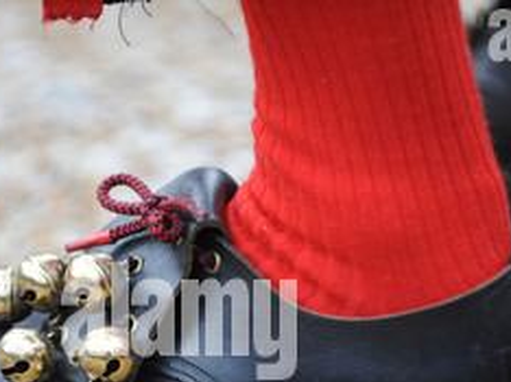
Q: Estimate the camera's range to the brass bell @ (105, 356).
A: I'd estimate 68.4 centimeters.
